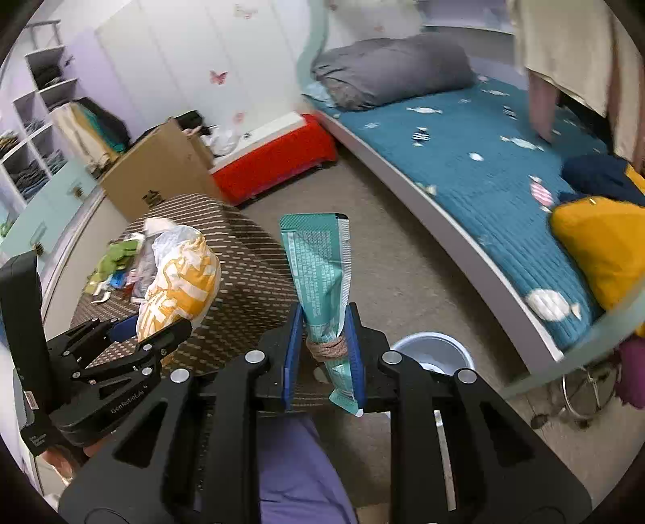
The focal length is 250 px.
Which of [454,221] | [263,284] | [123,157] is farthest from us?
[123,157]

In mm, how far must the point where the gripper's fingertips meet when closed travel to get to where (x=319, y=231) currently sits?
47

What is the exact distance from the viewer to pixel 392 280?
96.9 centimetres

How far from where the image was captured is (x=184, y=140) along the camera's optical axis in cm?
109.9

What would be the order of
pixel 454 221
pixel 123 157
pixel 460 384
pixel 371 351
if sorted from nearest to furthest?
1. pixel 460 384
2. pixel 371 351
3. pixel 454 221
4. pixel 123 157

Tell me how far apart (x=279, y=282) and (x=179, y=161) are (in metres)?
0.98

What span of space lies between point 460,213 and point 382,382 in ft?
1.93

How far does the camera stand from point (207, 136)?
1.34m

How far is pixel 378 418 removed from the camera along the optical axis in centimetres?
65.6

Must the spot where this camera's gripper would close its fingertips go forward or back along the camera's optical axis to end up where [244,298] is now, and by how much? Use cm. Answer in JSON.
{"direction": "forward", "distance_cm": 15.5}

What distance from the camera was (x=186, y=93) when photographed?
123.8 cm

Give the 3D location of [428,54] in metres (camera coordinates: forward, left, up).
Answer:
(0.935, -0.556, 1.034)

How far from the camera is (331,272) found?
11.4 centimetres

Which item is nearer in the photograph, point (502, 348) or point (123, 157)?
point (502, 348)

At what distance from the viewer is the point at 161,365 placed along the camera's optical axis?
0.403 feet

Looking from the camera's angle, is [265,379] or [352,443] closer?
[265,379]

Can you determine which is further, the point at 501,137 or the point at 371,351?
the point at 501,137

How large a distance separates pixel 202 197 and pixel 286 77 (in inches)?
57.80

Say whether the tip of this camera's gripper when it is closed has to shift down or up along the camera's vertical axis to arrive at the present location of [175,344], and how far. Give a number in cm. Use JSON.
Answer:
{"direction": "down", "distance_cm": 3.2}

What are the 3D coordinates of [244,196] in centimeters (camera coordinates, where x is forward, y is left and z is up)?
(155.1, 52.6, 34.5)

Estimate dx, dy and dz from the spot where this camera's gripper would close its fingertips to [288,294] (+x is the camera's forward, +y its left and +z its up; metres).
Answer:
(0.218, 0.052, -0.029)

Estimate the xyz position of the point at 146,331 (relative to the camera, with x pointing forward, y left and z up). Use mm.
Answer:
(150, 139, -65)

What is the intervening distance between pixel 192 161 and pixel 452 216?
1.22 metres

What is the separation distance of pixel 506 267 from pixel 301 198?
125.8cm

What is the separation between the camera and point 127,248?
32.6 cm

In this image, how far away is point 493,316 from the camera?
0.73m

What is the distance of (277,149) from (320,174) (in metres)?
0.34
